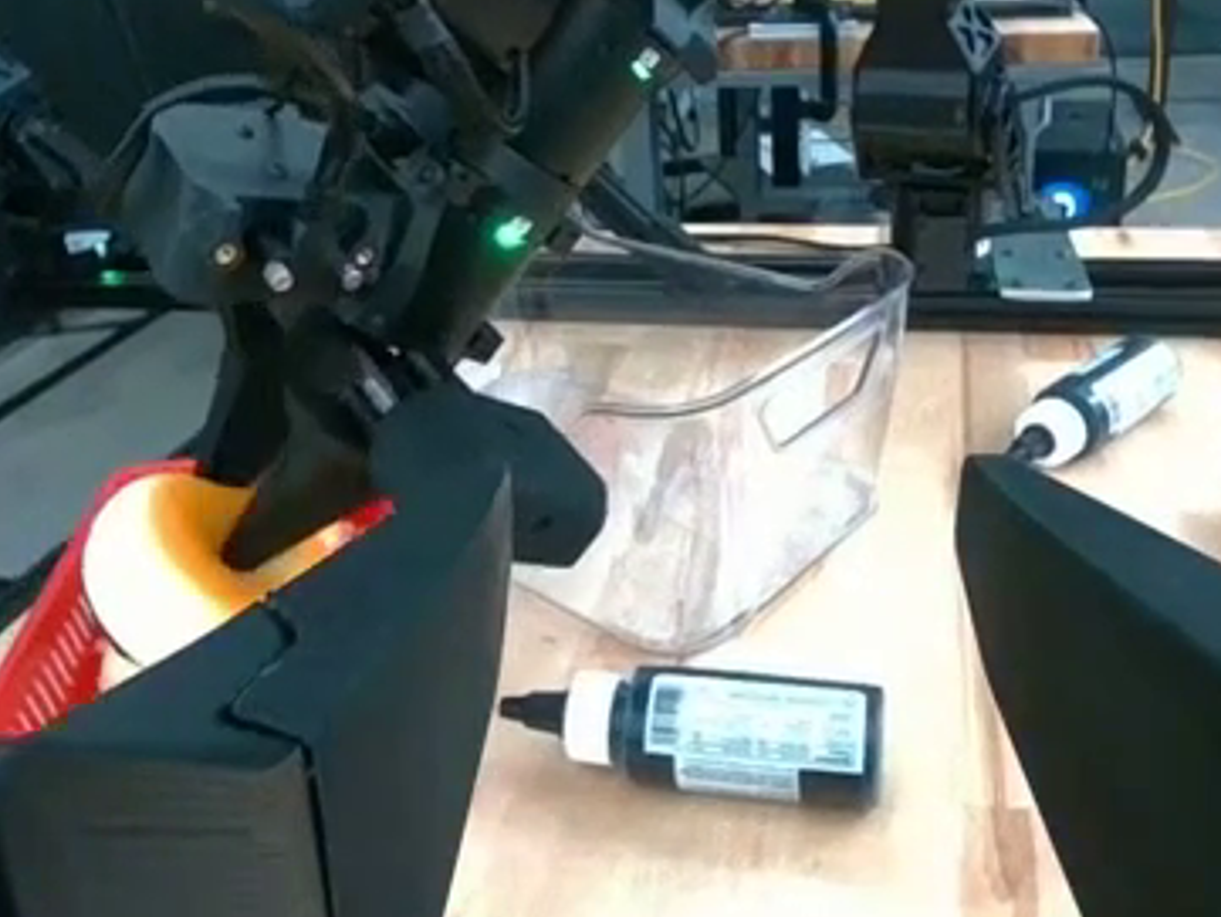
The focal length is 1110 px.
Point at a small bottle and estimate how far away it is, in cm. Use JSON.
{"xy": [732, 725], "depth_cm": 32.2}
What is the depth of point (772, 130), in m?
3.005
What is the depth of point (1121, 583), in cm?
7.8
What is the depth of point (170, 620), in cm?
29.8
